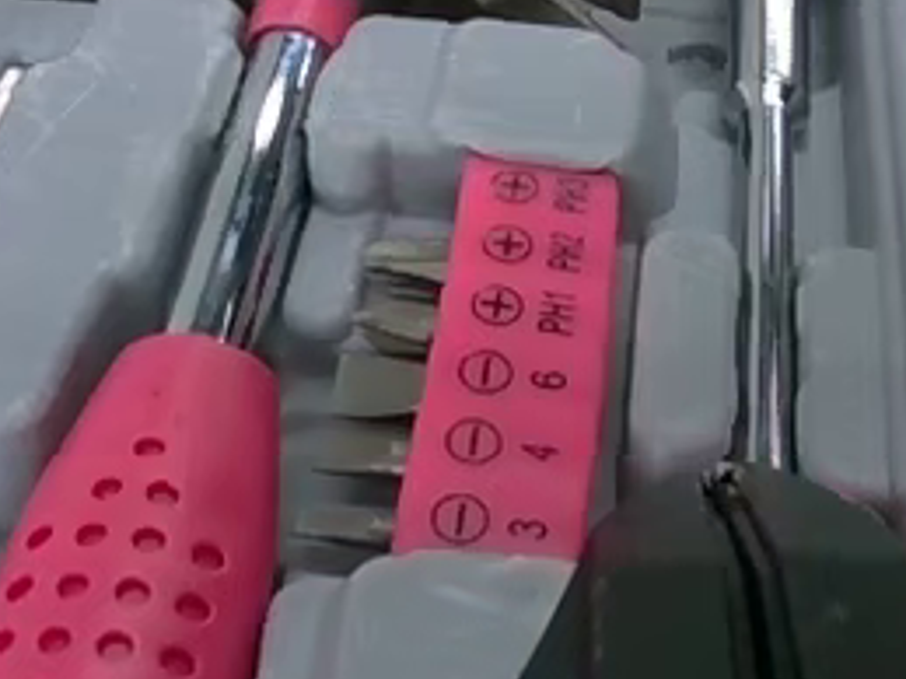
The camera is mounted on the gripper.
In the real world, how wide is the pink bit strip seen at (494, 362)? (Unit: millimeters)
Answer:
15 mm
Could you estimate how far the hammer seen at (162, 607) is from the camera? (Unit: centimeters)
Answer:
10 cm
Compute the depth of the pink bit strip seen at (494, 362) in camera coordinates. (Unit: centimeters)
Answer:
11 cm
